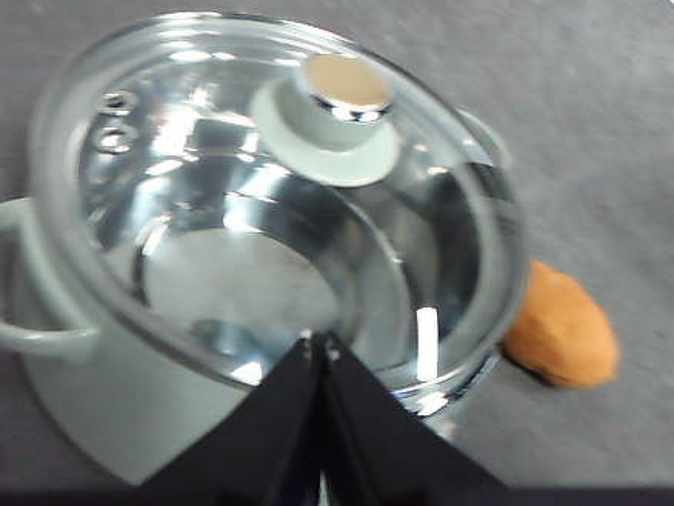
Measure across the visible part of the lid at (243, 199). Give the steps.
Actual span ≈ 23.6 cm
Endpoints: (33, 184), (518, 219)
Apparent span = √((518 − 33)² + (219 − 184)²) = 486 px
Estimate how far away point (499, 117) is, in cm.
67.7
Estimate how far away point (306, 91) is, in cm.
28.8
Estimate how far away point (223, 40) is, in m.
0.39
